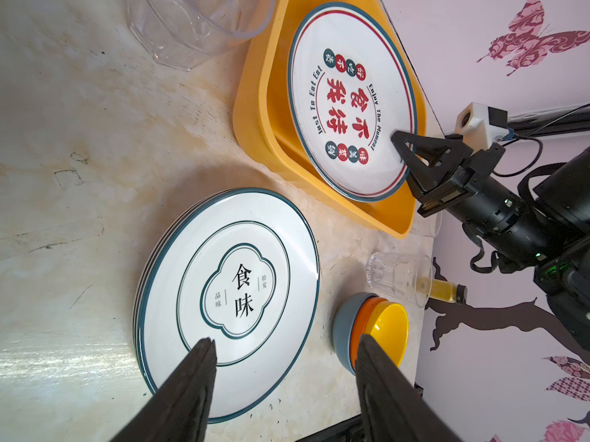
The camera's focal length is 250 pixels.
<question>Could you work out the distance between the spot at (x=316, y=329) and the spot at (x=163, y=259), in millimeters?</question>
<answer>Somewhere around 268 mm.</answer>
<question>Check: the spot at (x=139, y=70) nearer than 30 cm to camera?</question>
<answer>Yes.</answer>
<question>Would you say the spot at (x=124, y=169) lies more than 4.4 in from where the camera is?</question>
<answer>Yes.</answer>
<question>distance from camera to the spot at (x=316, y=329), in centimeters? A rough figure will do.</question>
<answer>It's 38 cm away.</answer>
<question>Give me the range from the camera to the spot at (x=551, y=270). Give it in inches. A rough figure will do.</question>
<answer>Somewhere near 11 in.</answer>
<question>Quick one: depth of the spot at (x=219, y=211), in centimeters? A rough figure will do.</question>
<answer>The spot at (x=219, y=211) sits about 22 cm away.</answer>
